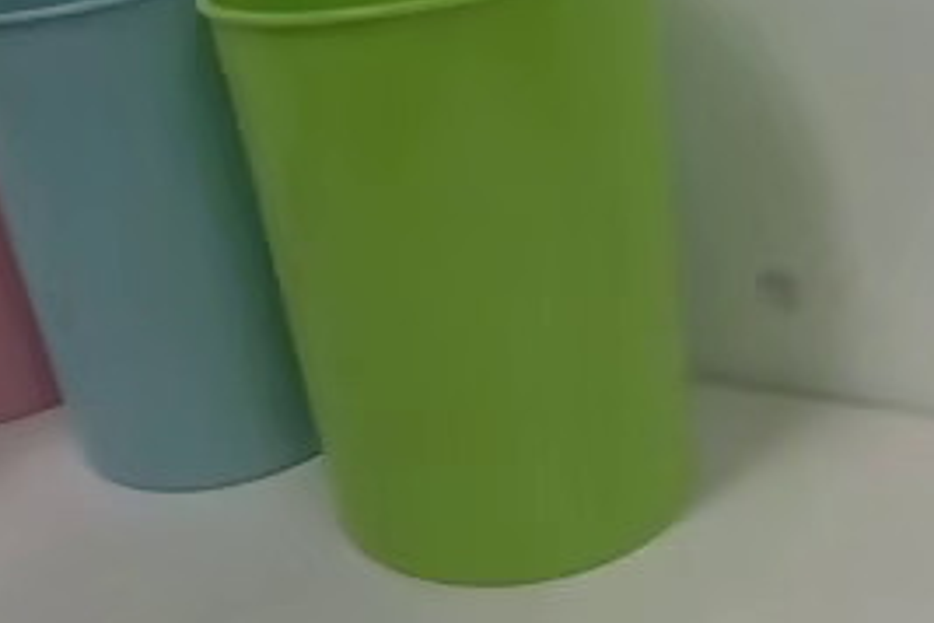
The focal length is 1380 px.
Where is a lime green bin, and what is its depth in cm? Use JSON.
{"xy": [467, 194], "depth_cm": 44.8}
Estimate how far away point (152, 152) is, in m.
0.55
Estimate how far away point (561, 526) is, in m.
0.51
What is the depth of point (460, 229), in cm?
45.4
